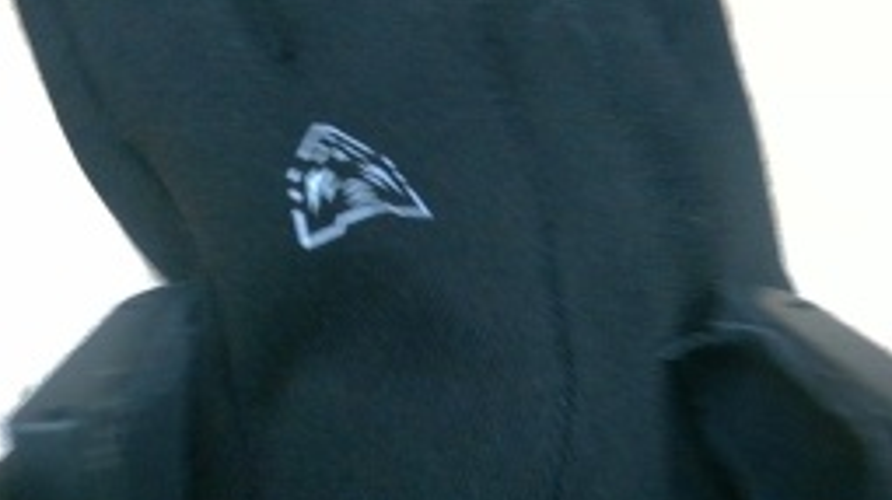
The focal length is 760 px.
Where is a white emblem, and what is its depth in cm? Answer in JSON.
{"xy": [351, 187], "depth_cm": 11.5}
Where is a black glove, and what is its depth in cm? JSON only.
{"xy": [452, 365], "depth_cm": 10.1}
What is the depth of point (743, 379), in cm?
9.2
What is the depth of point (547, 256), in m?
0.112
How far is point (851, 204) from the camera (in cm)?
12.4
